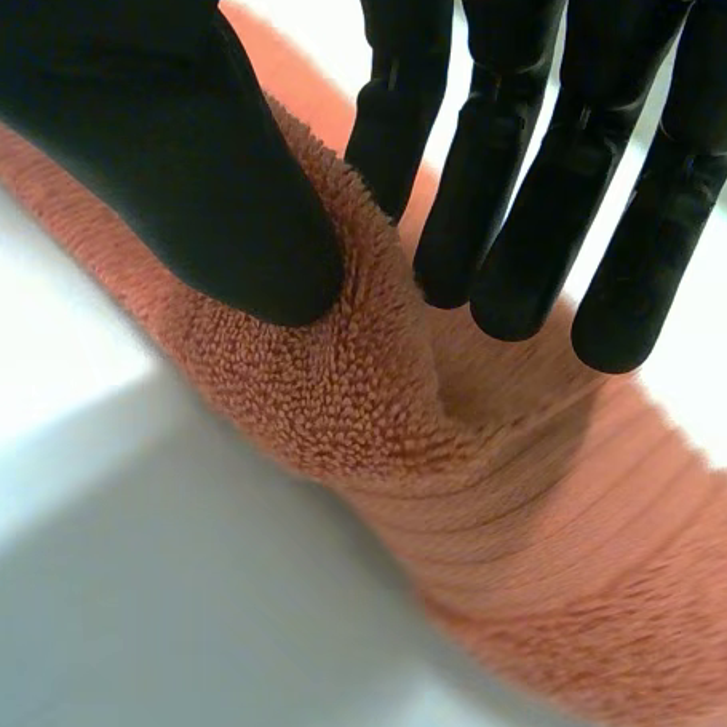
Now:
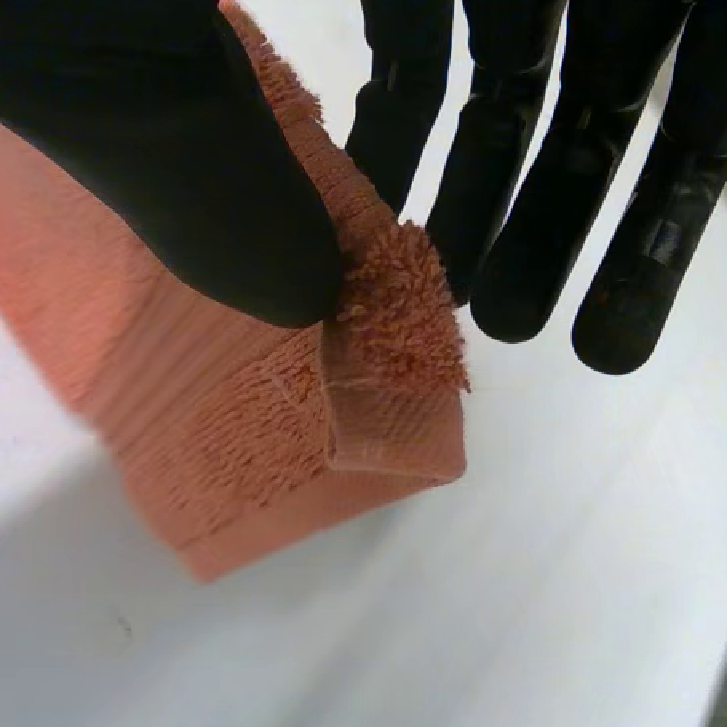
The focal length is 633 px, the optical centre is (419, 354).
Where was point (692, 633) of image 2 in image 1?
out of view
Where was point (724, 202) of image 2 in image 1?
out of view
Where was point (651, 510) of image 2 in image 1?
out of view
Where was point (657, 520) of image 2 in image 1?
out of view
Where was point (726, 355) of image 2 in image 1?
out of view
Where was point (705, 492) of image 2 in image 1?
out of view
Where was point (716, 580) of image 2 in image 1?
out of view
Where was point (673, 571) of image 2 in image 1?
out of view
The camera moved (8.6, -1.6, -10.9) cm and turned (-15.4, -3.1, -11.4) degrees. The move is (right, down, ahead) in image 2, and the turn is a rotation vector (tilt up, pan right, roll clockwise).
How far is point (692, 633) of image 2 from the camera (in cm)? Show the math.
Same point in image 1: out of view, so can't triangulate
Depth ≈ 36.9 cm
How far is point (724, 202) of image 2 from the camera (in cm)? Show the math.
Same point in image 1: out of view, so can't triangulate
Depth ≈ 63.7 cm
